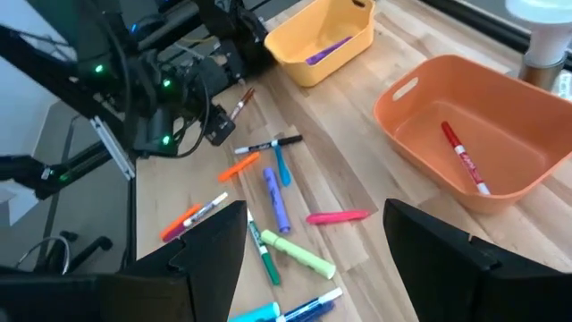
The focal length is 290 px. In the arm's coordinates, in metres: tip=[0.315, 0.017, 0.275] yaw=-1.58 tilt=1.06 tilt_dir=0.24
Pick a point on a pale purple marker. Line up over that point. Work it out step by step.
Pale purple marker: pixel (282, 222)
Going straight down, the gripper lands at: (407, 320)
Offset right in the picture ~ -0.141 m
Offset up in the picture ~ 0.134 m
Picture right, in the arm's axes = (cos(yaw), sin(yaw)) = (cos(-1.58), sin(-1.58)) = (-0.009, -1.000)
Picture up, in the arm's axes = (-sin(yaw), cos(yaw)) = (1.000, -0.009)
Move = offset right * picture right + offset up * picture up = -0.141 * (-0.009, -1.000) + 0.134 * (1.000, -0.009) = (0.135, 0.140) m
Target = tip + move = (0.315, 0.017) + (0.135, 0.140) = (0.450, 0.157) m
Length of the move = sqrt(0.135**2 + 0.140**2) = 0.194 m
Already lined up (within 0.02 m)? 0.194 >= 0.02, so no
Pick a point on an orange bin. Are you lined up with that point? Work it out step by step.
Orange bin: pixel (509, 120)
Going straight down, the gripper lands at: (407, 320)
Offset right in the picture ~ 0.178 m
Offset up in the picture ~ 0.215 m
Picture right, in the arm's axes = (cos(yaw), sin(yaw)) = (cos(-1.58), sin(-1.58)) = (-0.009, -1.000)
Picture up, in the arm's axes = (-sin(yaw), cos(yaw)) = (1.000, -0.009)
Move = offset right * picture right + offset up * picture up = 0.178 * (-0.009, -1.000) + 0.215 * (1.000, -0.009) = (0.213, -0.180) m
Target = tip + move = (0.315, 0.017) + (0.213, -0.180) = (0.528, -0.163) m
Length of the move = sqrt(0.213**2 + (-0.180)**2) = 0.279 m
Lined up (within 0.02 m)? 0.279 >= 0.02, so no
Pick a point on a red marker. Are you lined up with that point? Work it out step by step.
Red marker: pixel (453, 139)
Going straight down, the gripper lands at: (407, 320)
Offset right in the picture ~ 0.111 m
Offset up in the picture ~ 0.215 m
Picture right, in the arm's axes = (cos(yaw), sin(yaw)) = (cos(-1.58), sin(-1.58)) = (-0.009, -1.000)
Picture up, in the arm's axes = (-sin(yaw), cos(yaw)) = (1.000, -0.009)
Move = offset right * picture right + offset up * picture up = 0.111 * (-0.009, -1.000) + 0.215 * (1.000, -0.009) = (0.214, -0.113) m
Target = tip + move = (0.315, 0.017) + (0.214, -0.113) = (0.529, -0.096) m
Length of the move = sqrt(0.214**2 + (-0.113)**2) = 0.242 m
Lined up (within 0.02 m)? 0.242 >= 0.02, so no
